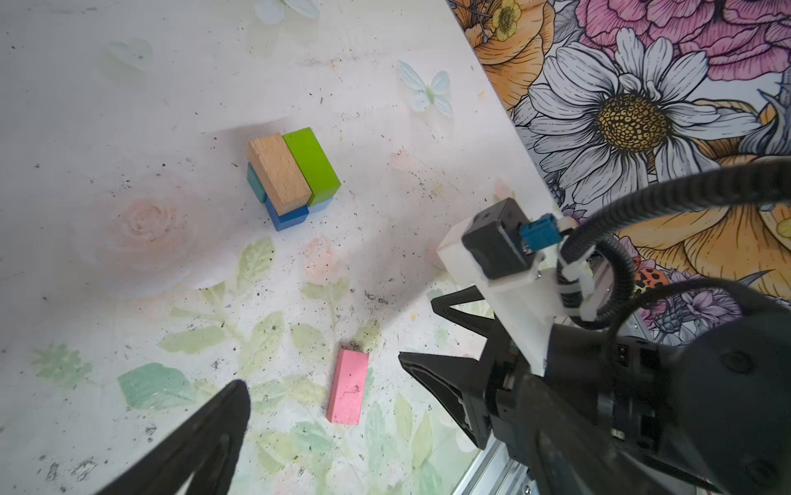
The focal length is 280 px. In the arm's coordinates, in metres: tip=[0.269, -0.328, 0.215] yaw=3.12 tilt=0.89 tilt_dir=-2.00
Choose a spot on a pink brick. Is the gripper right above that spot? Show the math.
Pink brick: at (352, 361)
Where the gripper would land: (290, 361)
Gap right in the image ≈ 0.058 m
Gap up in the image ≈ -0.002 m
Image right, in the arm's axes = (cos(yaw), sin(yaw)) = (cos(3.12), sin(3.12)) = (-1.000, 0.022)
Image up, in the arm's axes = (-sin(yaw), cos(yaw)) = (-0.022, -1.000)
Move = gap right × image right + gap up × image up = 0.058 × (-1.000, 0.022) + (-0.002) × (-0.022, -1.000) = (-0.058, 0.003) m
Target = tip + move = (0.269, -0.328) + (-0.058, 0.003) = (0.211, -0.325) m
Length of the move = √((-0.058)² + 0.003²) = 0.058 m
Lined up (within 0.02 m)? 0.058 ≥ 0.02, so no
